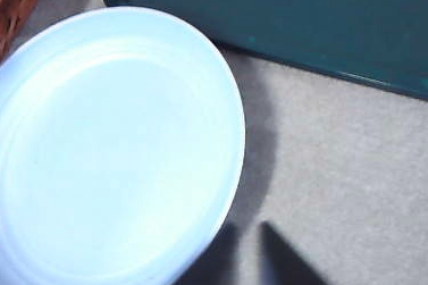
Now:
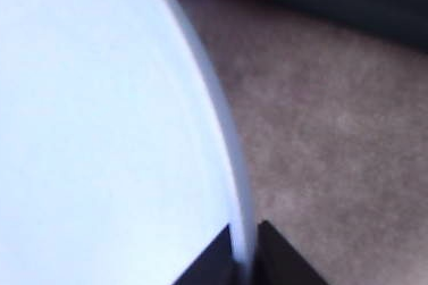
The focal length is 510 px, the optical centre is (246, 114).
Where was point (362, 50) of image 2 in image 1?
[282, 74]
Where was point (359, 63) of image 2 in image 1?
[280, 83]
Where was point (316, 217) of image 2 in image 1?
[248, 192]
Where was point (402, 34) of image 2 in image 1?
[308, 62]
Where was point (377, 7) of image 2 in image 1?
[292, 45]
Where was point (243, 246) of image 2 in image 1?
moved
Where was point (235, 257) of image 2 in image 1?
on the gripper
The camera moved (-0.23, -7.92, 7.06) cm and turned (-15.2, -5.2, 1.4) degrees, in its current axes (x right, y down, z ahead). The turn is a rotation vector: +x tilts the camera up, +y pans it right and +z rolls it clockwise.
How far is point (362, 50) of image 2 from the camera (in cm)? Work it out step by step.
Same point in image 1: (282, 74)
Lens distortion: small
Without the rotation = (282, 74) rotated by (15.2, 5.2, -1.4) degrees = (330, -71)
Parallax in y = -71 - 50 = -121 px
Pixels from centre = -71 - 114 = -185 px
Depth = (focal length * move down - pixels from centre * move ahead) / parallax = (510 * (-7.92) - (-185) * 7.06) / (-121) = (-4039.2 - (-1306.1)) / (-121) = -2733.1 / (-121) = 22.6 cm
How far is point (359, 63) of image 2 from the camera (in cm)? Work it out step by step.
Same point in image 1: (280, 83)
Lens distortion: small
Without the rotation = (280, 83) rotated by (15.2, 5.2, -1.4) degrees = (328, -61)
Parallax in y = -61 - 63 = -124 px
Pixels from centre = -61 - 114 = -175 px
Depth = (focal length * move down - pixels from centre * move ahead) / parallax = (510 * (-7.92) - (-175) * 7.06) / (-124) = (-4039.2 - (-1235.5)) / (-124) = -2803.7 / (-124) = 22.6 cm
